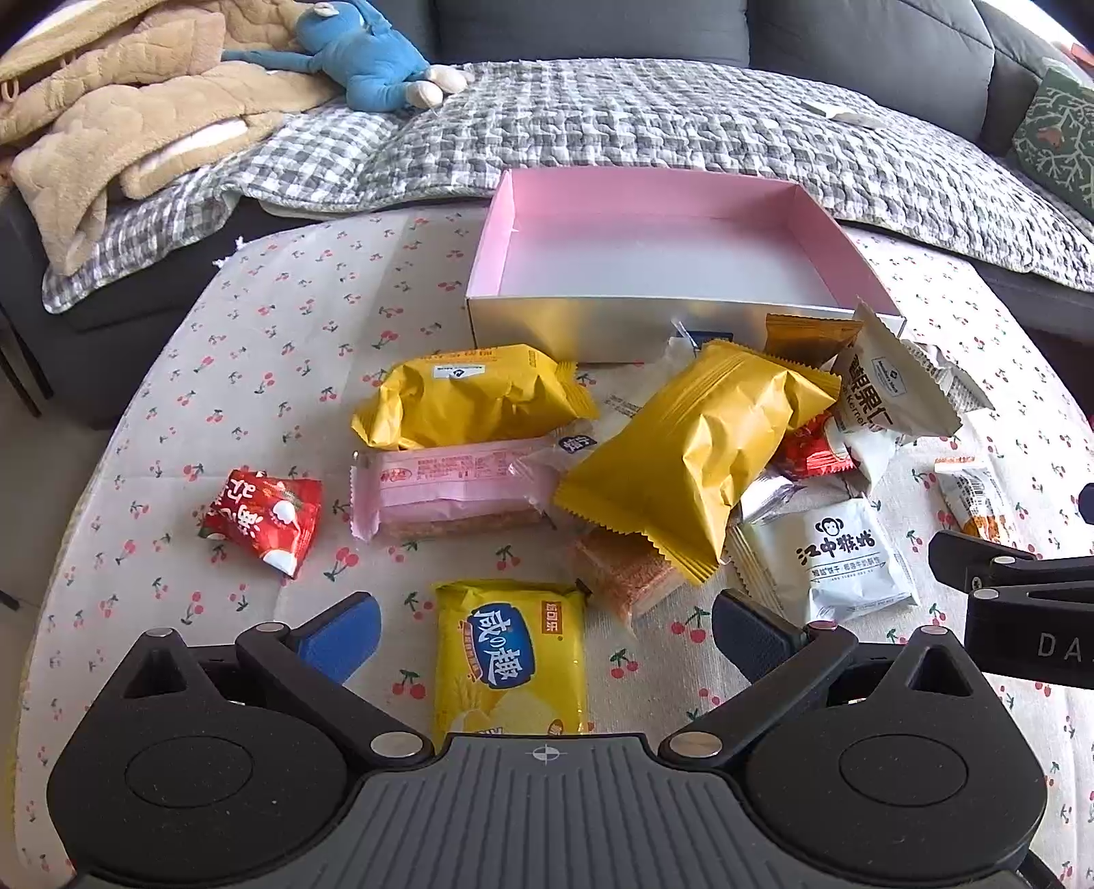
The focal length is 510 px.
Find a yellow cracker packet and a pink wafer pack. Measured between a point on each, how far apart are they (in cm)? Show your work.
Yellow cracker packet: at (503, 393), depth ~ 22.4 cm
Pink wafer pack: at (461, 489), depth ~ 21.3 cm
Gap across the image ~ 4.5 cm
Depth gap = 22.4 - 21.3 = 1.1 cm
Distance = sqrt(gap across the image**2 + depth gap**2) = sqrt(4.5**2 + 1.1**2) = 4.6 cm
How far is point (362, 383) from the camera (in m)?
0.289
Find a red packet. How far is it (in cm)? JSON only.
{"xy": [271, 517], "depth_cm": 20.9}
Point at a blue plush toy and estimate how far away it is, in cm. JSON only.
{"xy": [389, 72], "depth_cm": 53.3}
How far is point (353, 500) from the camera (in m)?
0.220
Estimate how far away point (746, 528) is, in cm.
20.9
